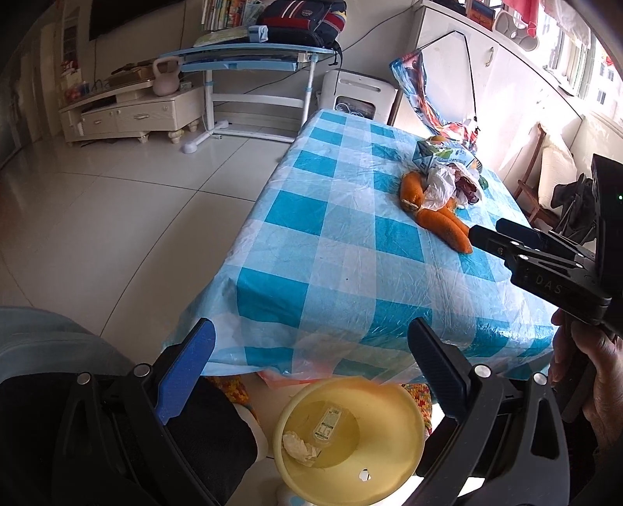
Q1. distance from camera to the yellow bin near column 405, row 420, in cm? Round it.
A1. ~30 centimetres

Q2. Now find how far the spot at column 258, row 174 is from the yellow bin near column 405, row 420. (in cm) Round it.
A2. ~107 centimetres

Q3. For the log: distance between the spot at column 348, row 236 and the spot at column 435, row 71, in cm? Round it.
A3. ~114 centimetres

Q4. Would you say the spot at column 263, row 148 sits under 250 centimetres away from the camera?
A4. yes

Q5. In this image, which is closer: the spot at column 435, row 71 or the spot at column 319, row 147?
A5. the spot at column 319, row 147

